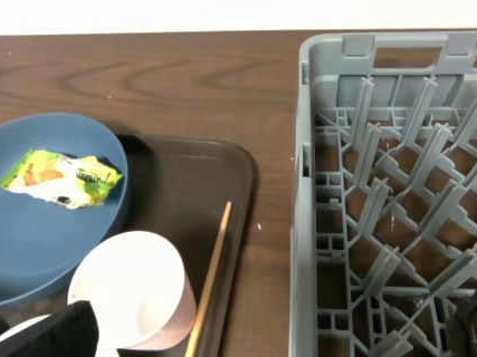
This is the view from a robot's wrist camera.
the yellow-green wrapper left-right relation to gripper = left
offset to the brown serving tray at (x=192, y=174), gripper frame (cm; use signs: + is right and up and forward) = -8.0, -6.4, 28.5
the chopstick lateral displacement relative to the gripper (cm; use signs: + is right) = -5.3
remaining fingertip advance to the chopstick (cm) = 17.1
